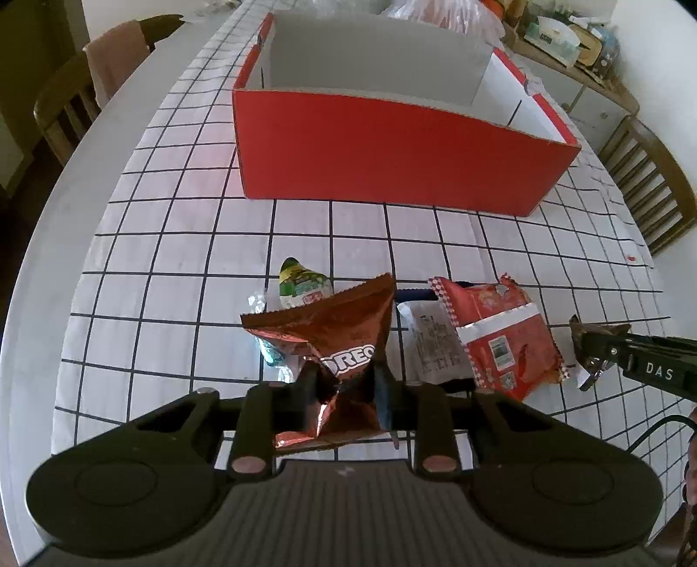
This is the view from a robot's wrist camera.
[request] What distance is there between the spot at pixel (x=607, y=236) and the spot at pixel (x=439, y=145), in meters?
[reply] A straight line from the spot at pixel (x=607, y=236) to the spot at pixel (x=439, y=145) would be 0.295 m long.
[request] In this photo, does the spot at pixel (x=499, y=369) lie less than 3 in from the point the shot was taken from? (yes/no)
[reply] No
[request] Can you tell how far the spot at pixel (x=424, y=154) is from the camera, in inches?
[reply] Relative to the camera, the spot at pixel (x=424, y=154) sits at a depth of 8.7 in.
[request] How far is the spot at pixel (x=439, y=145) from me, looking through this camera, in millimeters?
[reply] The spot at pixel (x=439, y=145) appears at a camera distance of 210 mm.
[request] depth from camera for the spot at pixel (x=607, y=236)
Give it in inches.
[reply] The spot at pixel (x=607, y=236) sits 12.5 in from the camera.
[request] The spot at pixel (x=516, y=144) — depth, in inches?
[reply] The z-distance from the camera to the spot at pixel (x=516, y=144) is 8.0 in.
